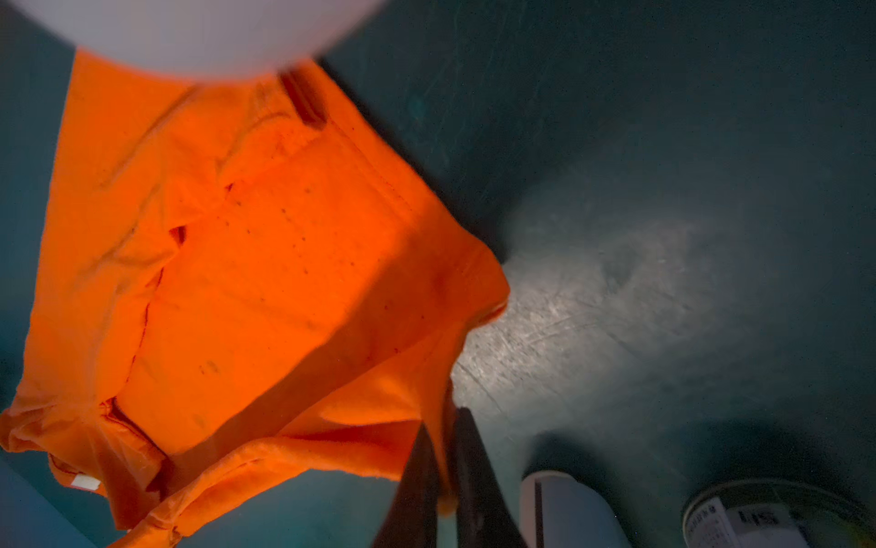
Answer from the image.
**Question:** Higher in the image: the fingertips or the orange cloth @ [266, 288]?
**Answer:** The orange cloth @ [266, 288]

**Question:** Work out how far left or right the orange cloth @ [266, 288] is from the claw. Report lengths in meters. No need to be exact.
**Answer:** Left: 0.10 meters

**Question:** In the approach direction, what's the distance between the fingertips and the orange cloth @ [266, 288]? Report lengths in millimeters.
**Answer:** Approximately 96 millimeters

